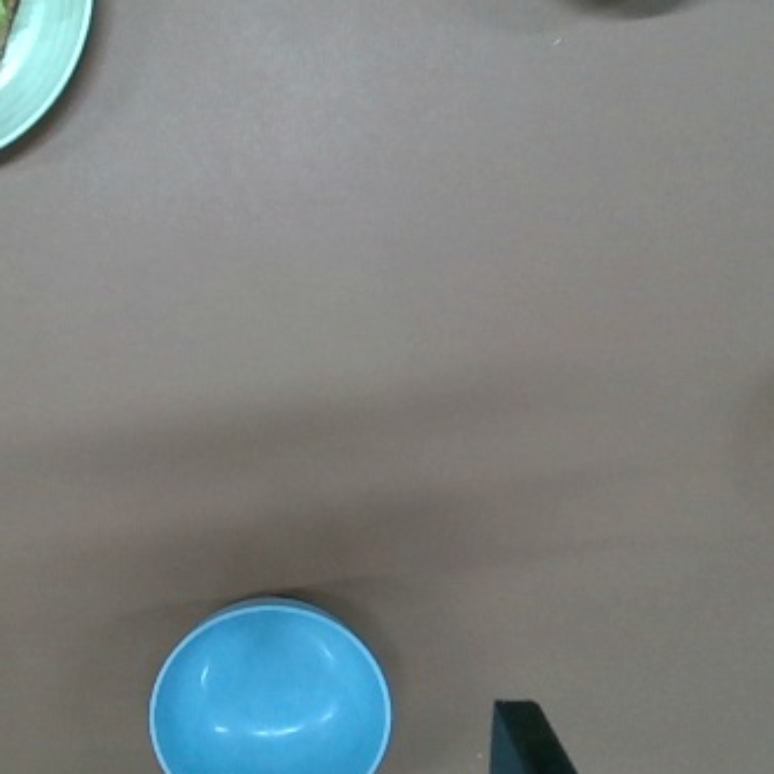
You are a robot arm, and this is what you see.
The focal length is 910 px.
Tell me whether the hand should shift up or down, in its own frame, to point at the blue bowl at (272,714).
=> To aim directly at the blue bowl at (272,714), the end effector must shift, in its own frame, down.
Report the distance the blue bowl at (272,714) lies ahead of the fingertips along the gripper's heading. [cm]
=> The along-axis distance from the fingertips to the blue bowl at (272,714) works out to 36.6 centimetres.
